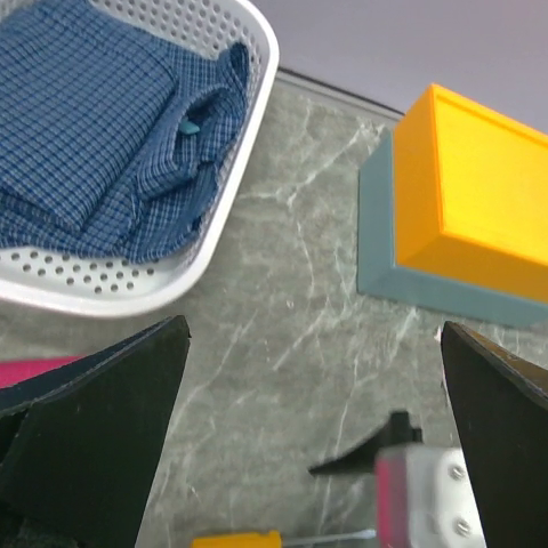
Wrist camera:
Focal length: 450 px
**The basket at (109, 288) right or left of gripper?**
left

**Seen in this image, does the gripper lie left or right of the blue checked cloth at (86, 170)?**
right

